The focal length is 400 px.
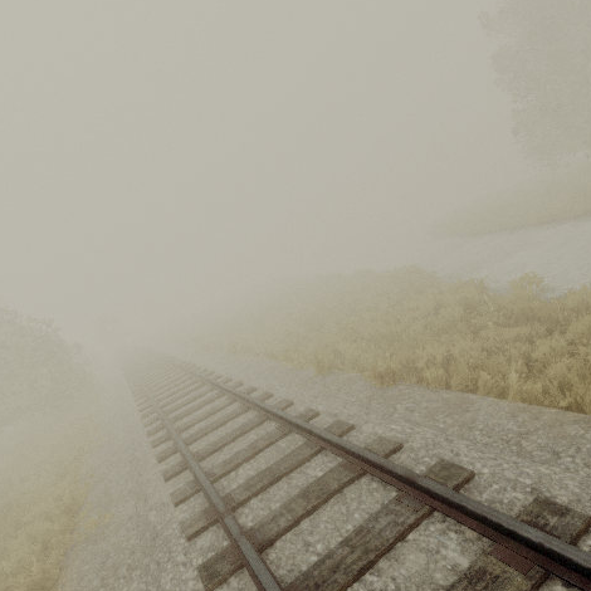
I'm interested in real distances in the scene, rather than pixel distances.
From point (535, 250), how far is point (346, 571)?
14.3 m

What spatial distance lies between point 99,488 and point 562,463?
764cm

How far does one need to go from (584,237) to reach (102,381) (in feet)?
83.3

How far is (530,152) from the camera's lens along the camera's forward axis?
30721 mm

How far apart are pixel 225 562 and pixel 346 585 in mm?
1353

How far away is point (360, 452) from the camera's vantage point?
439 cm

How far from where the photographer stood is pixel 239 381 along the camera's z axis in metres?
10.1

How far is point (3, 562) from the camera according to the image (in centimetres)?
602

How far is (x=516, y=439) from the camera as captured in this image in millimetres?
4171

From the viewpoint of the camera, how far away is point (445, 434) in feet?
15.5

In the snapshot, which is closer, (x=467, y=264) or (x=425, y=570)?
(x=425, y=570)

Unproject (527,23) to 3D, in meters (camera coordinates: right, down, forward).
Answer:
(11.67, -13.66, 21.29)

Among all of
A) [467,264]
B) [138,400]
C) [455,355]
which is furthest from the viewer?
[467,264]

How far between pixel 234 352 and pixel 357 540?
12488 mm

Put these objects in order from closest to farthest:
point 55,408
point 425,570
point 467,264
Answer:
point 425,570 < point 467,264 < point 55,408

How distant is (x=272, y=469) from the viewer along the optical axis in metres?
5.15

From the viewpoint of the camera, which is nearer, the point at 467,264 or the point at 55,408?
the point at 467,264

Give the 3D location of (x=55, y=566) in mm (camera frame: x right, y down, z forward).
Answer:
(-3667, 4156, 5870)

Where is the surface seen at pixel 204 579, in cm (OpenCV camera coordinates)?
(-87, 269, 366)

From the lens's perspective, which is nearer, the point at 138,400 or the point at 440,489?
the point at 440,489

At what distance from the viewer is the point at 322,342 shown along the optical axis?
12711mm
